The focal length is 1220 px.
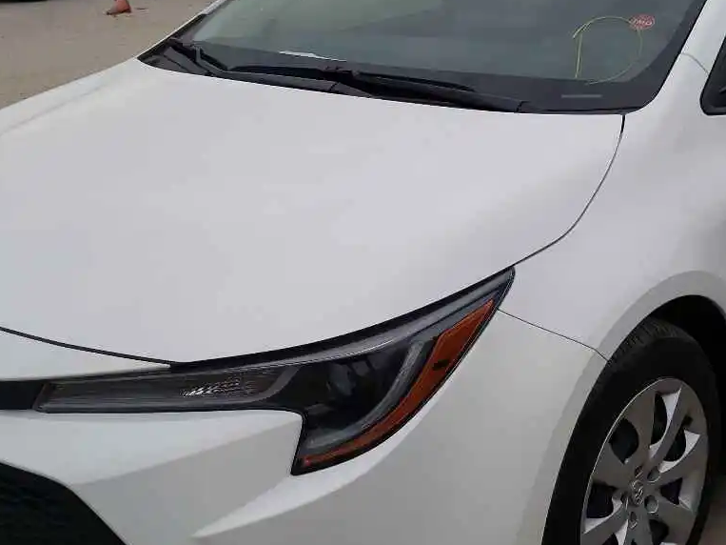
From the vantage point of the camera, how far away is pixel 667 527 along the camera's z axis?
2623 mm

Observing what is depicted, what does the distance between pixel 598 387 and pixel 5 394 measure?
1.05 m

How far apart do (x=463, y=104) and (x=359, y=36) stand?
565 mm

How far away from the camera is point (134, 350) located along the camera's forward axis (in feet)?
6.63

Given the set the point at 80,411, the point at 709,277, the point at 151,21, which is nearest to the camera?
the point at 80,411

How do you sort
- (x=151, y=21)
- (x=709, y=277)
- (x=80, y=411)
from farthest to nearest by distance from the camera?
(x=151, y=21) > (x=709, y=277) > (x=80, y=411)

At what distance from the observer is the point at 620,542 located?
2475 millimetres

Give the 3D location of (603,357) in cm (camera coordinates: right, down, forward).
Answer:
(45, 16, 223)

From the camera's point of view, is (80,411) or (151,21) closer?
(80,411)

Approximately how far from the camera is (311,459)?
1981mm

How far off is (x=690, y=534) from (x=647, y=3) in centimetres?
123

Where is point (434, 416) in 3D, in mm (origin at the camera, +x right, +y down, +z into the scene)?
(120, 241, 2026)

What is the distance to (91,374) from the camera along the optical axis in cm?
202

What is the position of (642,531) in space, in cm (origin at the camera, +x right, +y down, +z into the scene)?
(59, 55, 253)

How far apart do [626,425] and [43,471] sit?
111cm

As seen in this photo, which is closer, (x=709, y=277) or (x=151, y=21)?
(x=709, y=277)

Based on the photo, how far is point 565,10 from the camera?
115 inches

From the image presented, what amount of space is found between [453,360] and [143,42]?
10550 millimetres

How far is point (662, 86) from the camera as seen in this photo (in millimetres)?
2600

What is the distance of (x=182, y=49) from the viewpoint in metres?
3.41

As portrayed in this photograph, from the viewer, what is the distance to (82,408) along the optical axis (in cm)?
203

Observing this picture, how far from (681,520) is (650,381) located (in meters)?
0.43
